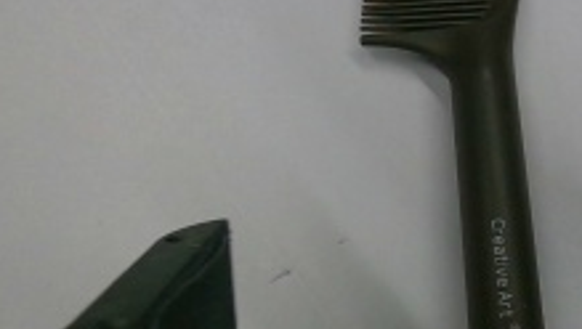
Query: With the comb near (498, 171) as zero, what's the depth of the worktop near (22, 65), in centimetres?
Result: Around 4.9 cm deeper.
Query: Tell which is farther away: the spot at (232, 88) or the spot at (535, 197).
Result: Farther: the spot at (232, 88)
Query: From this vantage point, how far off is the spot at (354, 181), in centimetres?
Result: Roughly 16.7 cm from the viewpoint.
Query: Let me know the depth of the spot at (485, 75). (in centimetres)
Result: Around 15.9 cm.
